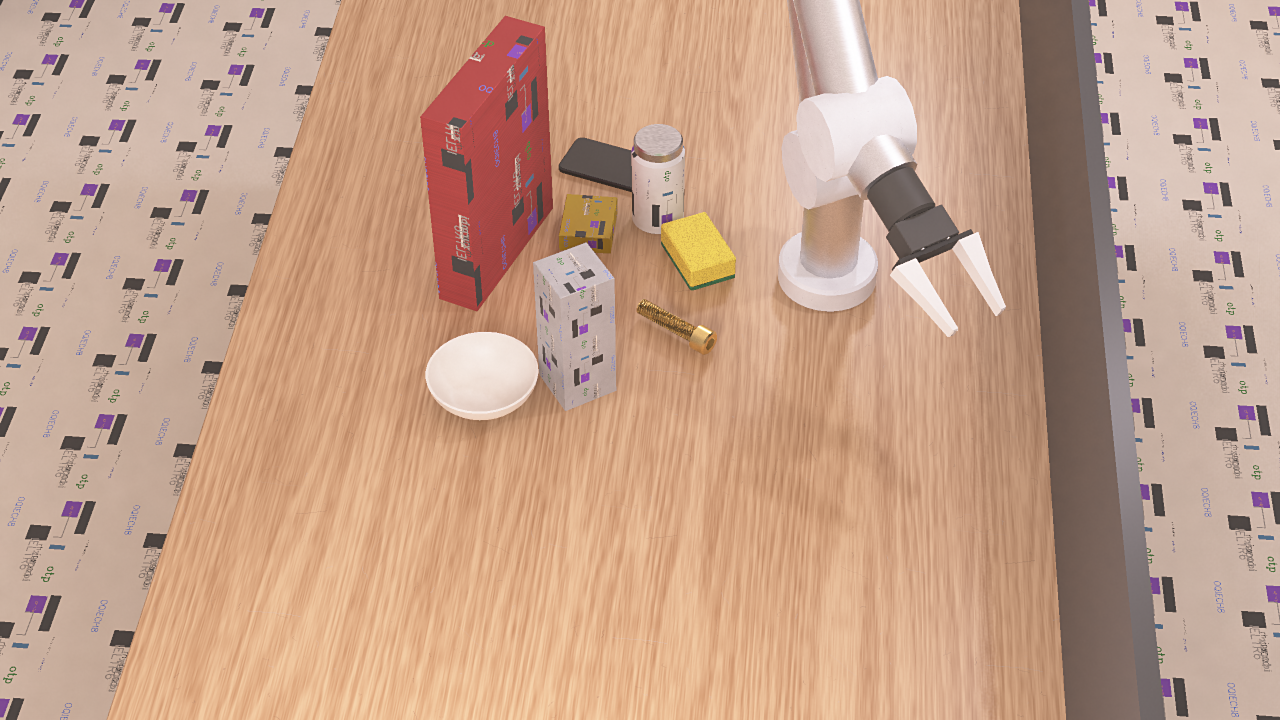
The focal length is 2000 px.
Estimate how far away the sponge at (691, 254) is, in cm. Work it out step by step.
Actual span ~ 7.0 cm
Opposite edges: (675, 265), (721, 236)
Span in pixels = sqrt((721 - 675)**2 + (265 - 236)**2) = 54 px
Depth = focal length * actual span / span in pixels = 2000 * 7.0 / 54 = 259.3 cm
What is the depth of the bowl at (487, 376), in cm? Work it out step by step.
Actual span ~ 12.9 cm
Opposite edges: (426, 376), (537, 376)
Span in pixels = 537 - 426 = 111 px
Depth = focal length * actual span / span in pixels = 2000 * 12.9 / 111 = 232.4 cm
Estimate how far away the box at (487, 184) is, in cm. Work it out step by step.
Actual span ~ 30.8 cm
Opposite edges: (481, 44), (492, 290)
Span in pixels = sqrt((492 - 481)**2 + (290 - 44)**2) = 246 px
Depth = focal length * actual span / span in pixels = 2000 * 30.8 / 246 = 250.4 cm
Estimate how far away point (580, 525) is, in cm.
220.3
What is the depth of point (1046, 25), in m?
2.54
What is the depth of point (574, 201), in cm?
253.4
